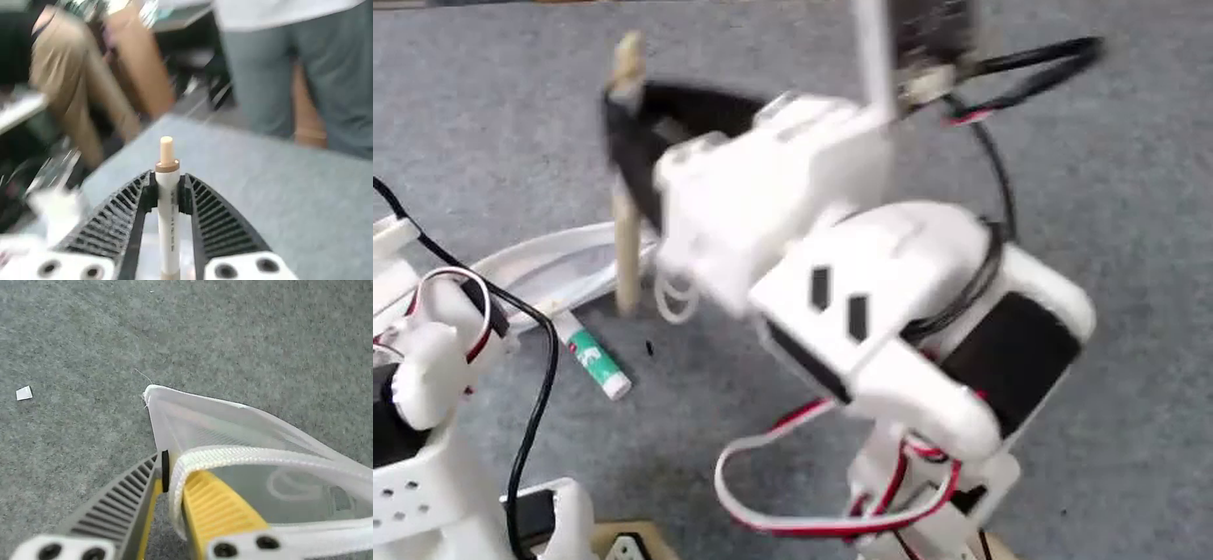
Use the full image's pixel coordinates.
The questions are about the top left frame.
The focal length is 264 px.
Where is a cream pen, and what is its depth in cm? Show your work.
Location: (167, 204)
Opposite edges: (158, 208), (178, 207)
Apparent size = sqrt((178 - 158)**2 + (208 - 207)**2) = 20 px
Real size ~ 1.1 cm
Distance from the camera = focal length * real size / apparent size = 264 * 1.1 / 20 = 14.5 cm
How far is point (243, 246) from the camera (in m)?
0.085
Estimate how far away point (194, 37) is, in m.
2.020
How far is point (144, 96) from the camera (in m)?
1.921
